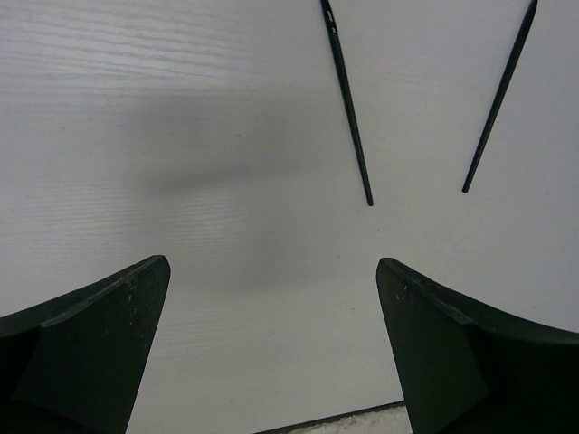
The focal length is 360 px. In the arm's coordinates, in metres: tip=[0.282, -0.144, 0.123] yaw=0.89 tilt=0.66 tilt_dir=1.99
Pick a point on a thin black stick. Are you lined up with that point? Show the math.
Thin black stick: at (519, 42)
Spot straight below the gripper: (227, 204)
Offset right in the image ~ 0.229 m
Offset up in the image ~ 0.113 m
Image right, in the arm's axes = (cos(yaw), sin(yaw)) = (cos(0.89), sin(0.89)) = (0.629, 0.777)
Image up, in the arm's axes = (-sin(yaw), cos(yaw)) = (-0.777, 0.629)
Move = offset right * image right + offset up * image up = 0.229 * (0.629, 0.777) + 0.113 * (-0.777, 0.629) = (0.056, 0.249) m
Target = tip + move = (0.282, -0.144) + (0.056, 0.249) = (0.338, 0.105) m
Length of the move = sqrt(0.056**2 + 0.249**2) = 0.255 m
Lined up (within 0.02 m)? 0.255 >= 0.02, so no
